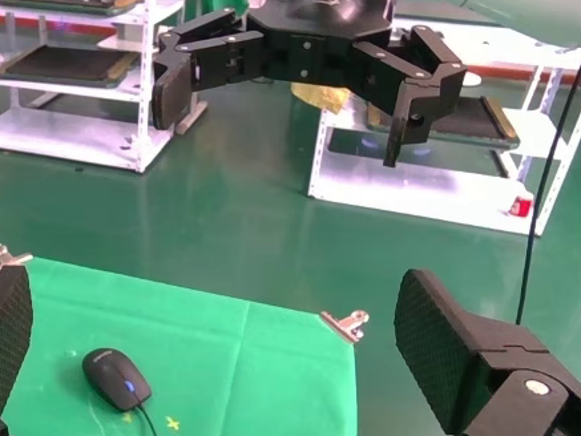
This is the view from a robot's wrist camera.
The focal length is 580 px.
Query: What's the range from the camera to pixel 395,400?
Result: Looks like 71.2 in.
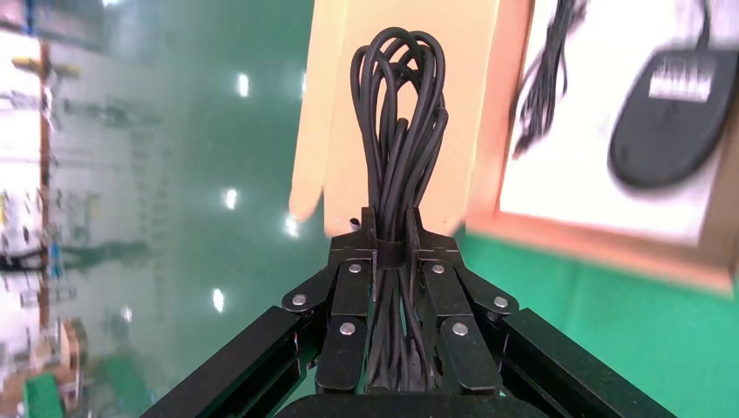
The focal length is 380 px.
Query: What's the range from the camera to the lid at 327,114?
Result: Looks like 17.5 in.
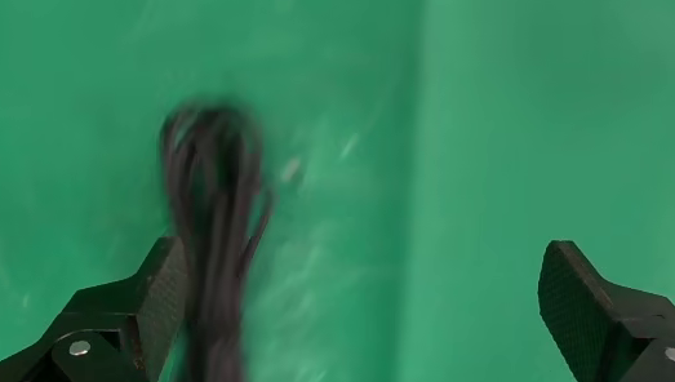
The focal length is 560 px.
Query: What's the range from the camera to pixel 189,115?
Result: Looks like 9.2 in.
